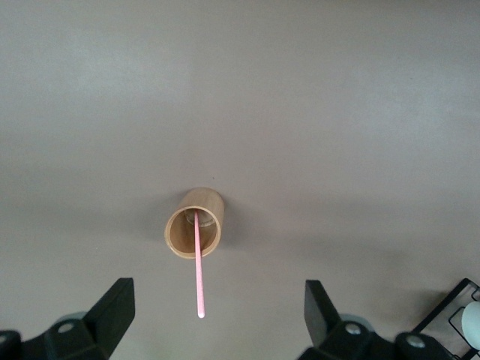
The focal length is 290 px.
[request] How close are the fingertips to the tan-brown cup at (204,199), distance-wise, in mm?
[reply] That's about 304mm.
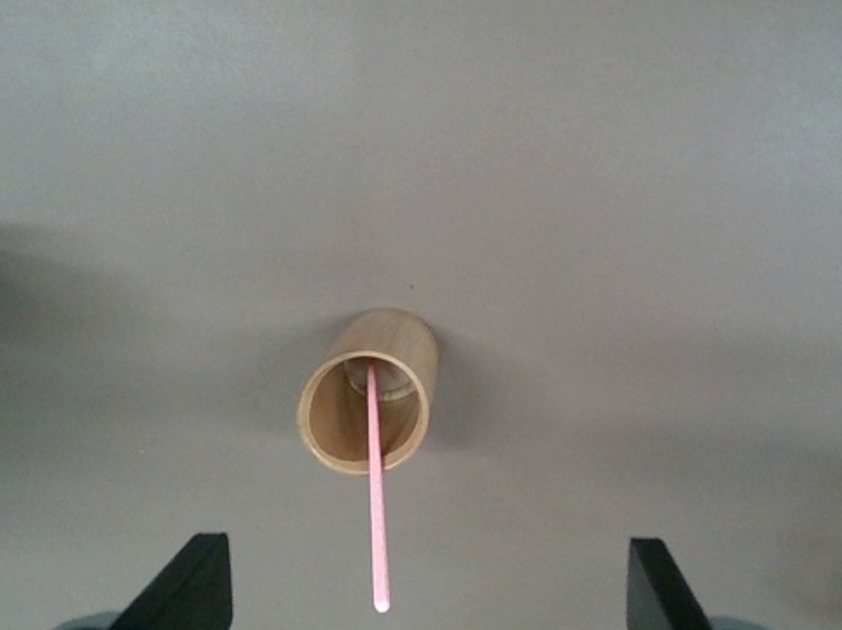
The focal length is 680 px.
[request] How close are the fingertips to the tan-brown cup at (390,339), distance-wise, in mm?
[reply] That's about 292mm.
